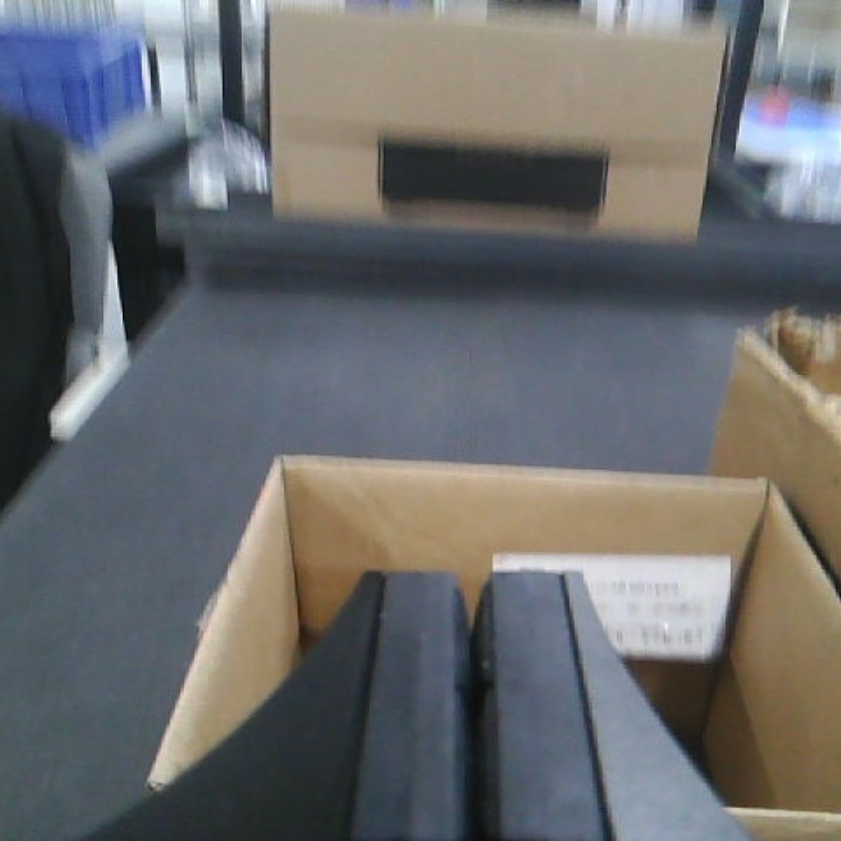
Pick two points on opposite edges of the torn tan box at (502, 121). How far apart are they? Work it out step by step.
True span ~ 46.0 cm
Edges: (270, 108), (711, 133)
Span in the image = sqrt((711 - 270)**2 + (133 - 108)**2) = 442 px
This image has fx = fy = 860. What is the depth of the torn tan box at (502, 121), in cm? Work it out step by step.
Distance from the camera = focal length * true span / span in the image = 860 * 46.0 / 442 = 89.5 cm
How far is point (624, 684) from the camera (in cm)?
8.0
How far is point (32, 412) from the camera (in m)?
1.071
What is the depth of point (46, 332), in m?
1.060
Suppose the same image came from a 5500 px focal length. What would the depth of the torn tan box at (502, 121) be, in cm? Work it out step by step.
Distance from the camera = focal length * true span / span in the image = 5500 * 46.0 / 442 = 572.4 cm
